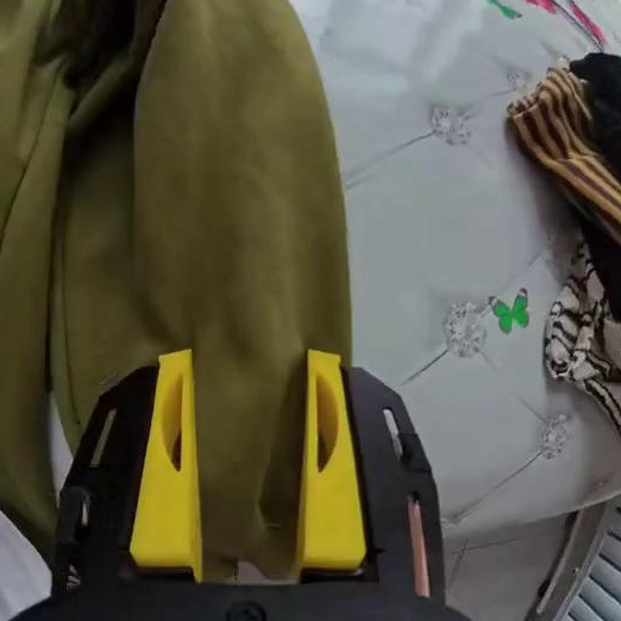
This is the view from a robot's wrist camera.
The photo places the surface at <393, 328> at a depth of 217 millimetres.
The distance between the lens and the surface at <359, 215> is 221 millimetres.
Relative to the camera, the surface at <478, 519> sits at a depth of 231 millimetres.
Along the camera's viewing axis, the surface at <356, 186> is 222 millimetres out.
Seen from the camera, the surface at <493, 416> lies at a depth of 229 millimetres.
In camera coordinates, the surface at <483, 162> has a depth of 245 millimetres.
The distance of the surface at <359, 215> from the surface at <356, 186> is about 22 millimetres.
